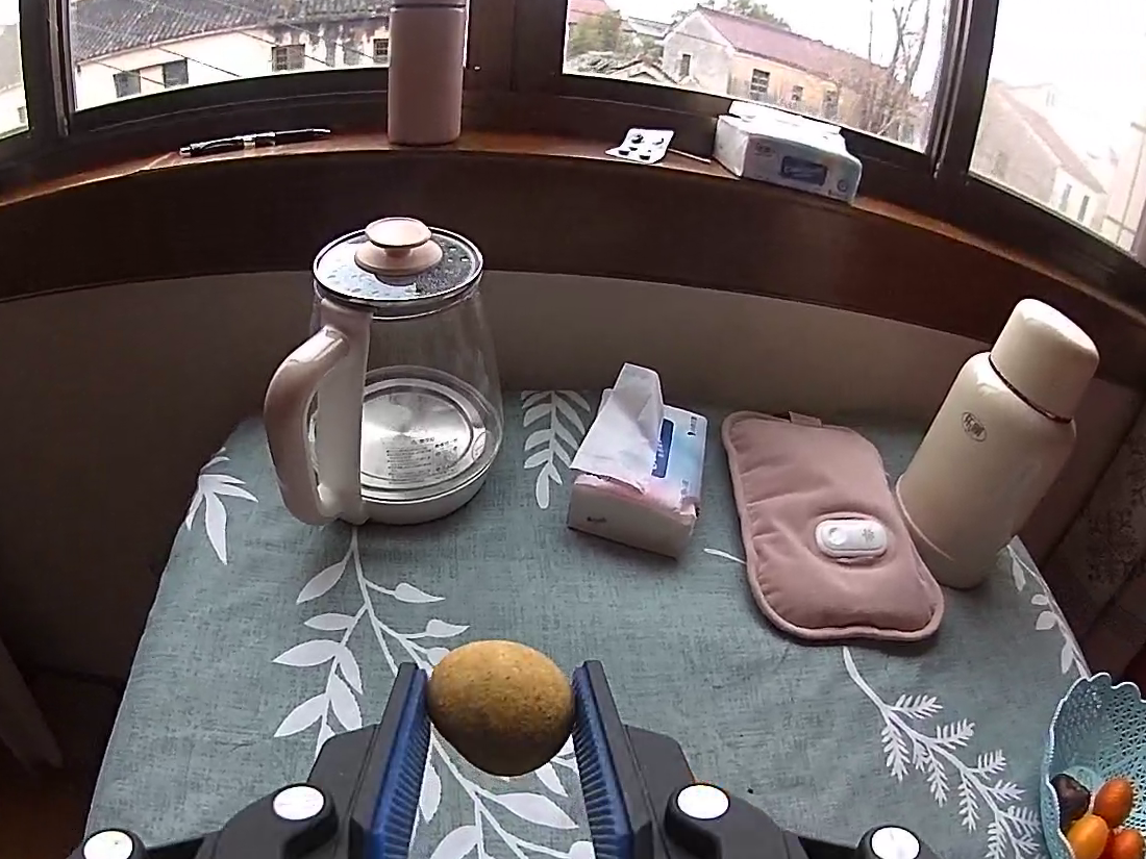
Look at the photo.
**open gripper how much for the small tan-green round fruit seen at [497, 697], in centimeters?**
~2.7 cm

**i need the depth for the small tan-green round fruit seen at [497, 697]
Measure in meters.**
~0.108 m

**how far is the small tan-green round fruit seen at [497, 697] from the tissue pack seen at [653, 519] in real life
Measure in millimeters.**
~360 mm

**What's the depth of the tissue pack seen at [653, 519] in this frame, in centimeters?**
~44.9 cm

